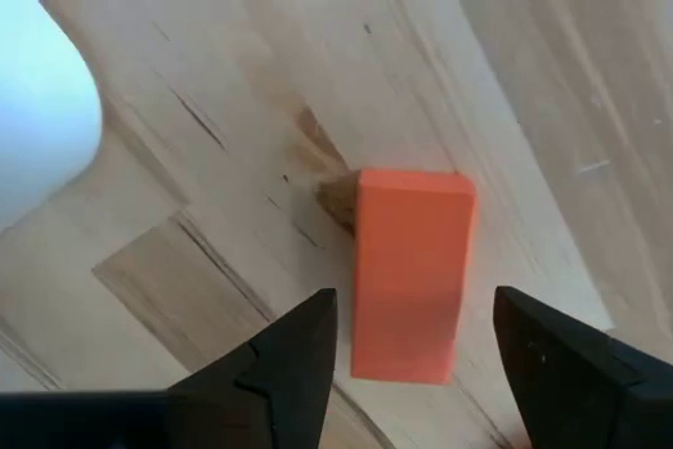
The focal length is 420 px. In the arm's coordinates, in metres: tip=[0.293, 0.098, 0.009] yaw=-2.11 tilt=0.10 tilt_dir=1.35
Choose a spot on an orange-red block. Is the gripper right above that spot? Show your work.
Orange-red block: pixel (409, 274)
Going straight down, the gripper lands at: (420, 299)
Offset right in the picture ≈ -0.003 m
Offset up in the picture ≈ 0.007 m
Picture right, in the arm's axes = (cos(yaw), sin(yaw)) = (cos(-2.11), sin(-2.11)) = (-0.513, -0.858)
Picture up, in the arm's axes = (-sin(yaw), cos(yaw)) = (0.858, -0.513)
Move = offset right · picture right + offset up · picture up = -0.003 · (-0.513, -0.858) + 0.007 · (0.858, -0.513) = (0.008, -0.001) m
Goal = tip + move = (0.293, 0.098) + (0.008, -0.001) = (0.301, 0.097) m
Distance to move = √(0.008² + (-0.001)²) = 0.008 m
Lined up (within 0.02 m)? 0.008 < 0.02, so yes
